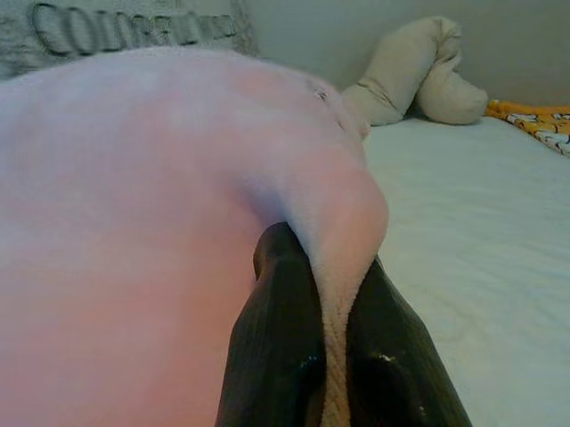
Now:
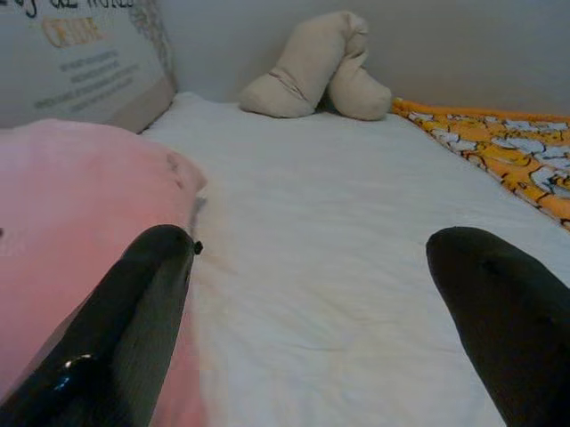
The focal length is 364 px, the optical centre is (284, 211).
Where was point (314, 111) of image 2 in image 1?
[403, 118]
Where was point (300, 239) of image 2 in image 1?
[403, 242]
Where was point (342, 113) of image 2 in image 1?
[432, 118]
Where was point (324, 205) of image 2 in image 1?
[424, 210]
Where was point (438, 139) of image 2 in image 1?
[544, 141]
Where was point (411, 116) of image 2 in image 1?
[511, 118]
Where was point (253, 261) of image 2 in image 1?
hidden
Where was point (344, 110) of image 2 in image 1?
[435, 115]
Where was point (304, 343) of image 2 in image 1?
hidden
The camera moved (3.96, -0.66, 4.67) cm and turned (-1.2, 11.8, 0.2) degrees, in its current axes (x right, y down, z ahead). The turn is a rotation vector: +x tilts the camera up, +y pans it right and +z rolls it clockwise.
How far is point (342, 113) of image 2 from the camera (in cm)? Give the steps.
Same point in image 1: (432, 118)
Lens distortion: small
With the camera's turn undone = (432, 118) rotated by (1.2, -11.8, -0.2) degrees = (351, 115)
Parallax in x = 351 - 342 = 9 px, too small to triangulate
Estimated depth: about 112.5 cm
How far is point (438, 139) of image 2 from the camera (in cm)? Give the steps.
Same point in image 1: (544, 141)
Lens distortion: small
With the camera's turn undone = (544, 141) rotated by (1.2, -11.8, -0.2) degrees = (445, 141)
Parallax in x = 445 - 438 = 7 px, too small to triangulate
Estimated depth: about 98.6 cm
